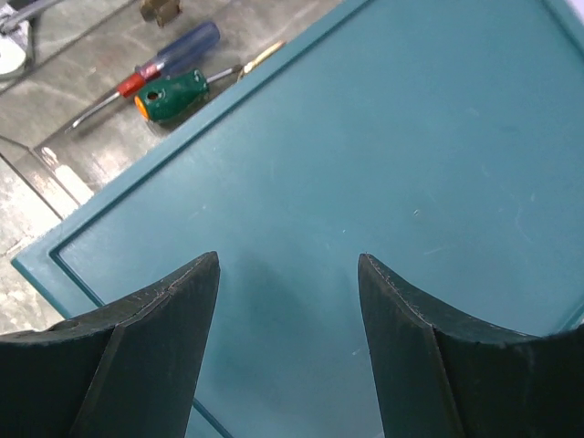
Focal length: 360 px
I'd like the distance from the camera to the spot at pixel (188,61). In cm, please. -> 33.1 cm.
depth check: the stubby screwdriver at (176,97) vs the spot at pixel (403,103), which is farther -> The stubby screwdriver at (176,97).
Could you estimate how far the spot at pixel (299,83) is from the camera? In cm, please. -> 18.9 cm.
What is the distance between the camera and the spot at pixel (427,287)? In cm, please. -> 19.7 cm.
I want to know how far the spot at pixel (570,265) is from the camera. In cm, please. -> 21.3 cm.
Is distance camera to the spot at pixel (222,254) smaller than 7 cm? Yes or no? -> No.
